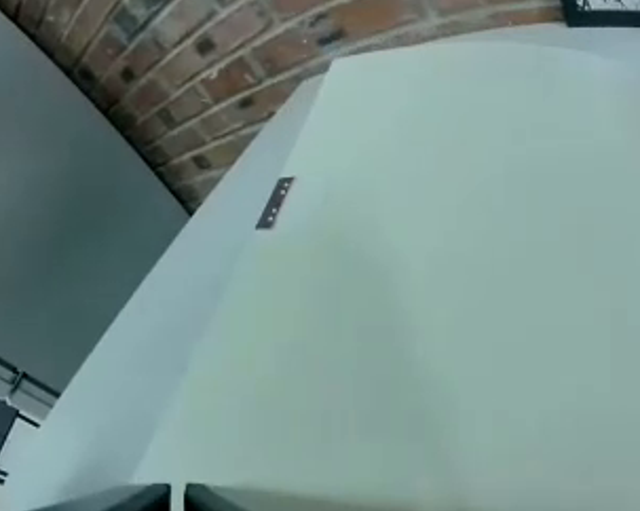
Measured in 3D, the distance from point (172,271) to point (102,271) is 0.388 m.
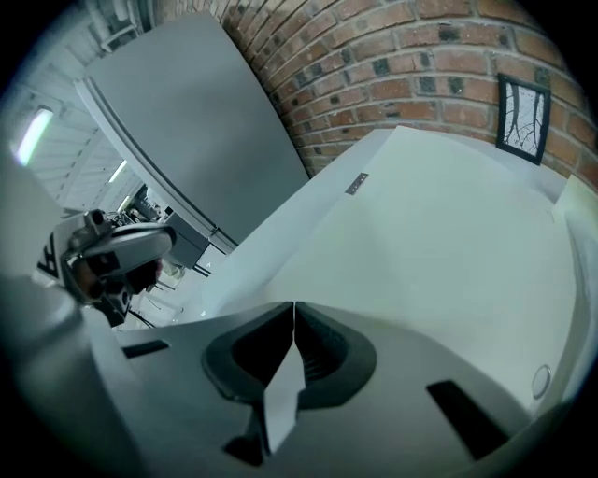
Measured in 3D, the distance from point (309,163) to point (272,128) is 0.284 m.
